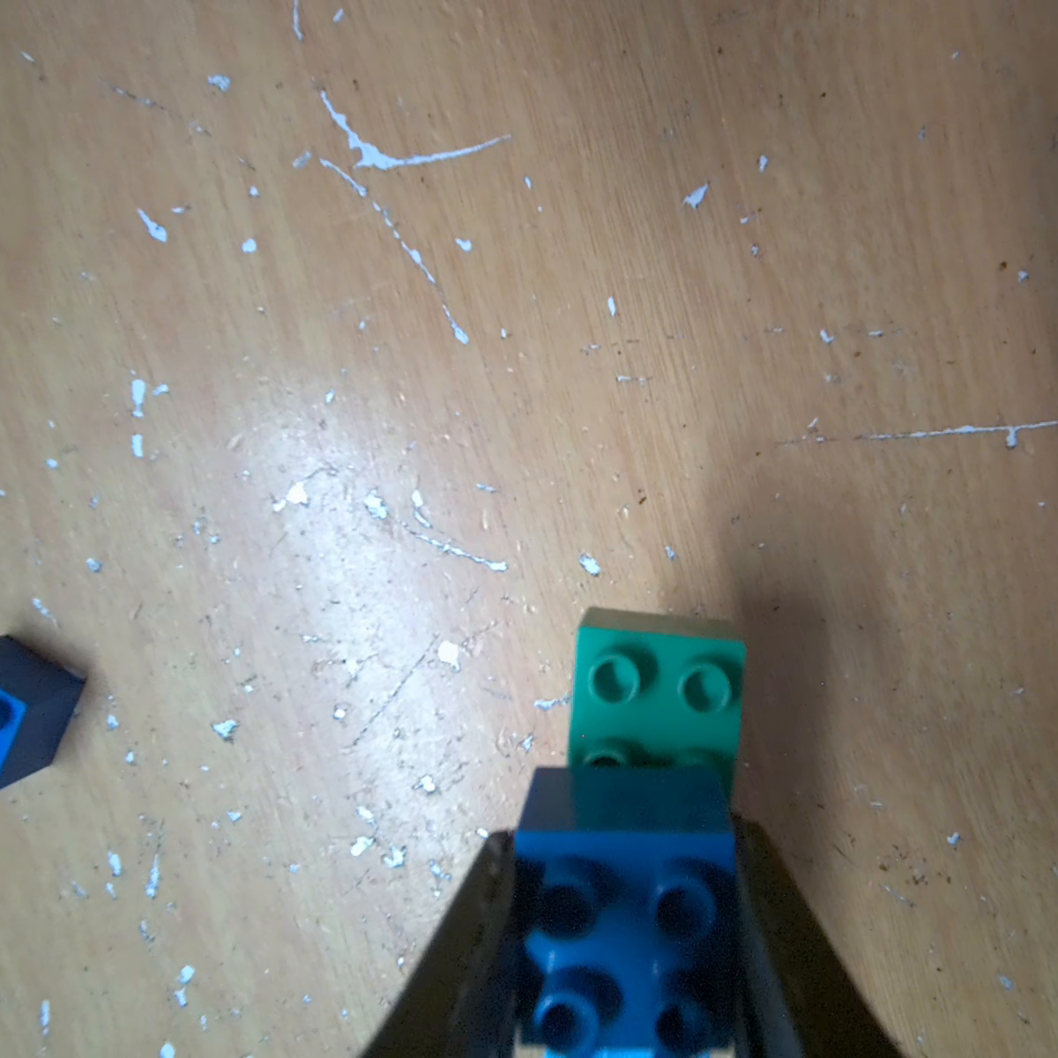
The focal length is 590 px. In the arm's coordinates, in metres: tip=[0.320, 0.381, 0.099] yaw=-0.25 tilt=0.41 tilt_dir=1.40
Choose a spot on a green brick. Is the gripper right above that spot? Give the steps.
Green brick: pixel (655, 689)
Where the gripper would land: (604, 863)
Gap right in the picture ≈ 0.008 m
Gap up in the picture ≈ 0.022 m
Picture right, in the arm's axes = (cos(yaw), sin(yaw)) = (cos(-0.25), sin(-0.25)) = (0.969, -0.247)
Picture up, in the arm's axes = (-sin(yaw), cos(yaw)) = (0.247, 0.969)
Move = gap right × picture right + gap up × picture up = 0.008 × (0.969, -0.247) + 0.022 × (0.247, 0.969) = (0.013, 0.019) m
Goal = tip + move = (0.320, 0.381) + (0.013, 0.019) = (0.333, 0.400) m
Length of the move = √(0.013² + 0.019²) = 0.023 m
Lined up (within 0.02 m)? 0.023 ≥ 0.02, so no
